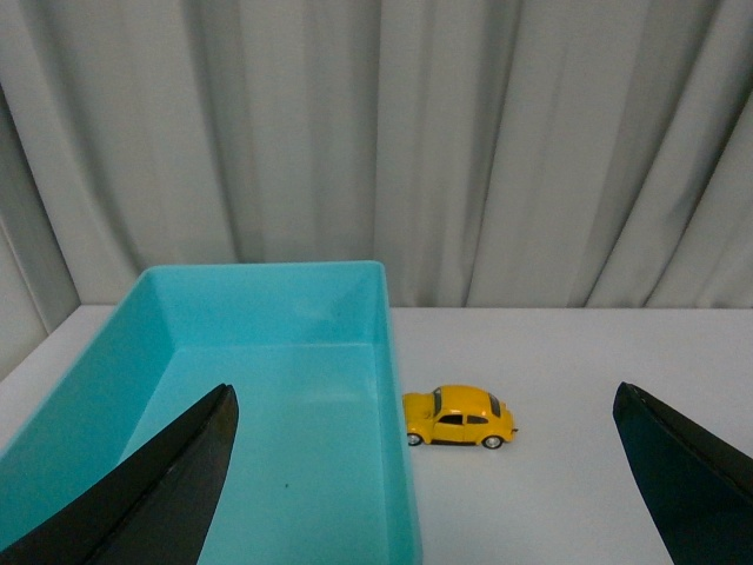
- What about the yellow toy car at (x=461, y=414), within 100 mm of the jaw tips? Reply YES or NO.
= NO.
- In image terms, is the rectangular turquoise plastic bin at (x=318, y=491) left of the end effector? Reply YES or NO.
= YES.
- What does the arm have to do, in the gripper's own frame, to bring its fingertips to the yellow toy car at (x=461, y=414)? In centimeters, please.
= 6.3 right, then 21.5 down, then 20.8 forward
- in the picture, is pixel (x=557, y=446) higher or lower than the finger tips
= Lower.
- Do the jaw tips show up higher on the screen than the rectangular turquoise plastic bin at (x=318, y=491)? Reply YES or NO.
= YES.
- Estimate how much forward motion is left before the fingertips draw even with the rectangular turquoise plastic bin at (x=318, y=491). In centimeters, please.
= 15.8
